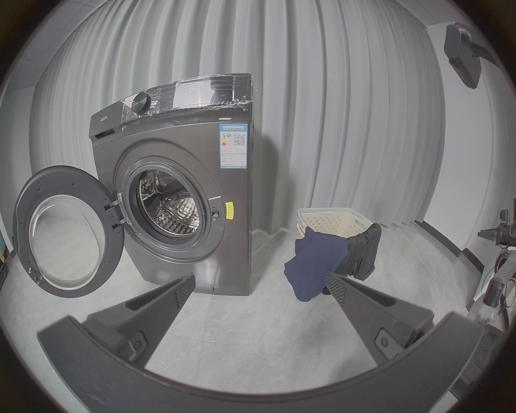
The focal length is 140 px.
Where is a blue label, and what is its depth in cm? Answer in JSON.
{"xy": [233, 146], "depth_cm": 32.1}
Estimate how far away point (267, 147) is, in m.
0.840
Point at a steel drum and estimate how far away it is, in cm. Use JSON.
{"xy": [169, 206], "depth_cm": 70.8}
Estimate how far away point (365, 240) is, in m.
0.513
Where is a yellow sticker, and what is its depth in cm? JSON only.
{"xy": [229, 210], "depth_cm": 39.4}
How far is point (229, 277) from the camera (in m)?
0.525
